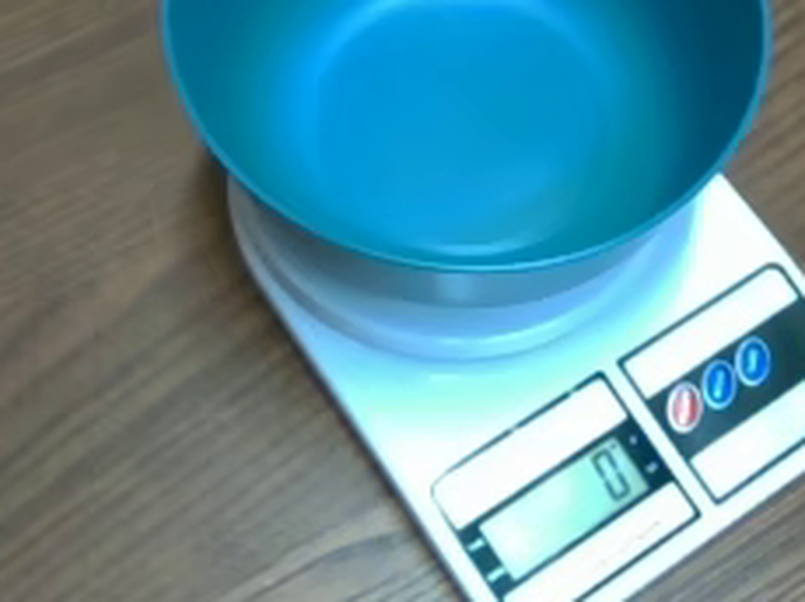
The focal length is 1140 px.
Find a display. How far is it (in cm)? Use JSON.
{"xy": [593, 488], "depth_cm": 35.2}
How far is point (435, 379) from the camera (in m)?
0.354
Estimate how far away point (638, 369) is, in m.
0.365
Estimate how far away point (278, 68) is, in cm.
35.8
